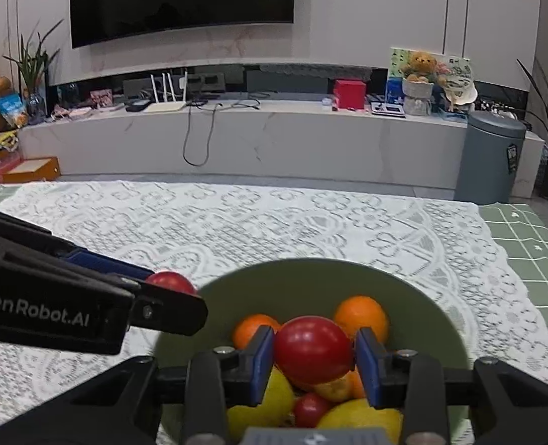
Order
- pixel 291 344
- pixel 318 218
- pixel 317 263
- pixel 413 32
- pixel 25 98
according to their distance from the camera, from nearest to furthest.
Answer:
pixel 291 344 → pixel 317 263 → pixel 318 218 → pixel 413 32 → pixel 25 98

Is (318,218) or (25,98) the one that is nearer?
(318,218)

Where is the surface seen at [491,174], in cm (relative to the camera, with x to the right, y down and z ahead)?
(84.1, -20.1, 129.0)

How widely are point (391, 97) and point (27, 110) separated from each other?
6.617 feet

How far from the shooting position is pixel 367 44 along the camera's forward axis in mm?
1595

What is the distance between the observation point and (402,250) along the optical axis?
0.45m

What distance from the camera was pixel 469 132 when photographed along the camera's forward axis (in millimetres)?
1326

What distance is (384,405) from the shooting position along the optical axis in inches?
3.53

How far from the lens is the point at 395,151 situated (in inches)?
61.49

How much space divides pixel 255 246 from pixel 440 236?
0.25m

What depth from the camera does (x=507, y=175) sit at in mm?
1267

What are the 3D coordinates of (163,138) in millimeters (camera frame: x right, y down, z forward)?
(-528, -399, 1710)

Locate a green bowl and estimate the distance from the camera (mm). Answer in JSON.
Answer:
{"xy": [302, 280], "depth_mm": 299}

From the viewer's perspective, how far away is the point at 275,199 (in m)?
0.58

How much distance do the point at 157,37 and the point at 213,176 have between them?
2.658ft

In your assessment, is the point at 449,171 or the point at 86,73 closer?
the point at 449,171

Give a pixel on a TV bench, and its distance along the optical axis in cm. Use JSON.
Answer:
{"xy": [242, 134], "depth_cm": 164.5}

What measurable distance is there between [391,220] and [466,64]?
144.8 centimetres

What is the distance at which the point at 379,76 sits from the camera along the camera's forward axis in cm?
169.0
